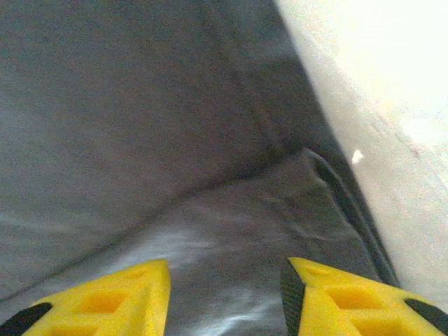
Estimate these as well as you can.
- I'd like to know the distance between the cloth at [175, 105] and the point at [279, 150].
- 1.8 inches.
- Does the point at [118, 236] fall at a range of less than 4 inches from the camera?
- No.
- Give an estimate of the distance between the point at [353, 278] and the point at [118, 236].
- 4.9 inches.
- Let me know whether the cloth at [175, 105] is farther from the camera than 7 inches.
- No.
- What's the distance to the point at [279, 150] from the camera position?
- 4.3 inches.
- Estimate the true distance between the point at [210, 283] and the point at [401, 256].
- 3.7 inches.
